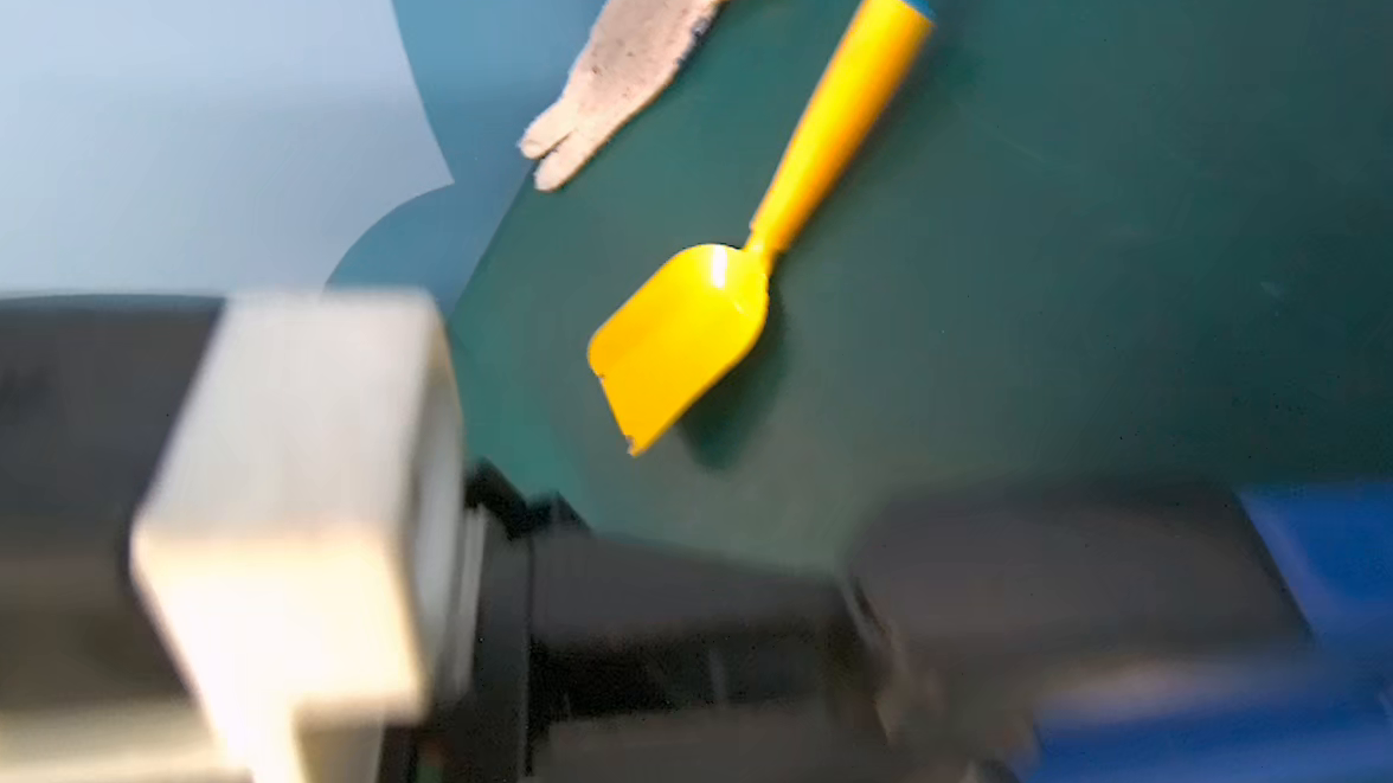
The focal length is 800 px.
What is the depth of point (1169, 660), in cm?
10.5
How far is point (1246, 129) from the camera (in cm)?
22.2
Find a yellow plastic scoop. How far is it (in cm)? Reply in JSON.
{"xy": [680, 334], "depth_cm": 34.1}
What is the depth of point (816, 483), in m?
0.295
